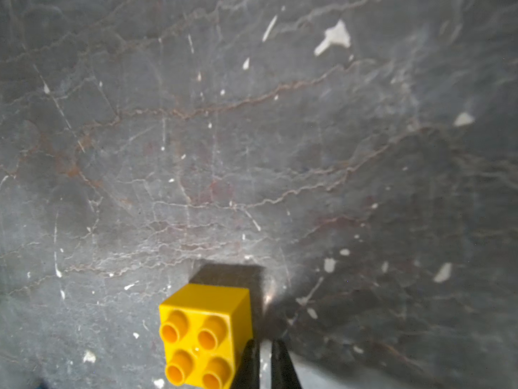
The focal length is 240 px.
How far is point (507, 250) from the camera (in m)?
0.073
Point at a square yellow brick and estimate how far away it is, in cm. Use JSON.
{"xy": [205, 315], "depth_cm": 8.8}
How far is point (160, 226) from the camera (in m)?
0.112
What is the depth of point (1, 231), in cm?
15.1
